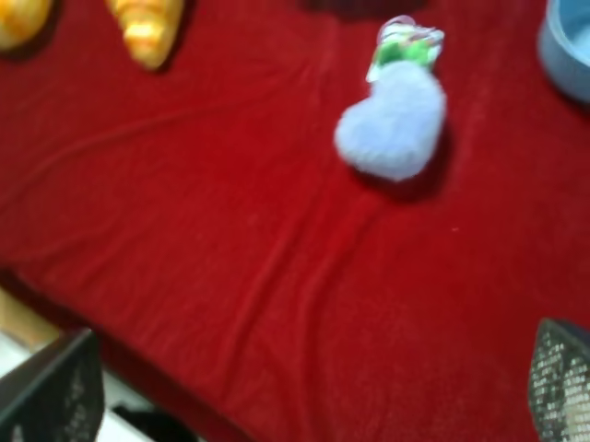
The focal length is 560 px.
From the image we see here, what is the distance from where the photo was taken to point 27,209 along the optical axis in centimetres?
49.2

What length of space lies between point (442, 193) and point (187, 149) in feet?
0.725

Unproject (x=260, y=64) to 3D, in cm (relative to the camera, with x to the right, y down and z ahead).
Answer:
(-3.3, -14.3, 51.3)

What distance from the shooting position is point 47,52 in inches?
21.47

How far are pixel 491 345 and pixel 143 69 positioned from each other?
0.385m

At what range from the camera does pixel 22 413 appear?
0.094 m

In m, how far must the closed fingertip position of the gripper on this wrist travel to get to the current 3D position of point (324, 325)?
0.312

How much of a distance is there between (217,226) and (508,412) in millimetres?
259

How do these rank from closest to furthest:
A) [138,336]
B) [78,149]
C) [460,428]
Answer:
[460,428]
[138,336]
[78,149]

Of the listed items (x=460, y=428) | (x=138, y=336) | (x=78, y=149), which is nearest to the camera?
(x=460, y=428)

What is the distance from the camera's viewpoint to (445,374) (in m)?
0.404

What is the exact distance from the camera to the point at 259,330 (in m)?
0.434

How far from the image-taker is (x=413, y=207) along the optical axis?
0.448 metres

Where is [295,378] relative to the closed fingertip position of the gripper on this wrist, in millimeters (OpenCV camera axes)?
(-4, 87, 299)

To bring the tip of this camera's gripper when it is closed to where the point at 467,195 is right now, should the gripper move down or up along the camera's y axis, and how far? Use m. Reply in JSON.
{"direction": "up", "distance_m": 0.051}

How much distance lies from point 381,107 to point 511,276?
0.523 feet

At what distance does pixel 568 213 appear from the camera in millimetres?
432

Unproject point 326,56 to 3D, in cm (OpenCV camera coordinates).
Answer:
(2.7, -14.9, 50.7)

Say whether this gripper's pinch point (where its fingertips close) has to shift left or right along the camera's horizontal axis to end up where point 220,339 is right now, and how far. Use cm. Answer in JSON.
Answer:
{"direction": "left", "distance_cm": 6.2}

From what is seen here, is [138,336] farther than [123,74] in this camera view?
No

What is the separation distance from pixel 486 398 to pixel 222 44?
1.230ft

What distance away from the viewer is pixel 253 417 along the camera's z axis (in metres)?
0.415

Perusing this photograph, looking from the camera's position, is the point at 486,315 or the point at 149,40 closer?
the point at 486,315

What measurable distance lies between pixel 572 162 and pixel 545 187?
0.031 metres

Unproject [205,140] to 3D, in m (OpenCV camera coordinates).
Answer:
(-0.081, -0.072, 0.494)

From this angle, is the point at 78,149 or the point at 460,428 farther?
the point at 78,149

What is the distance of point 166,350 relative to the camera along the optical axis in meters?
0.439
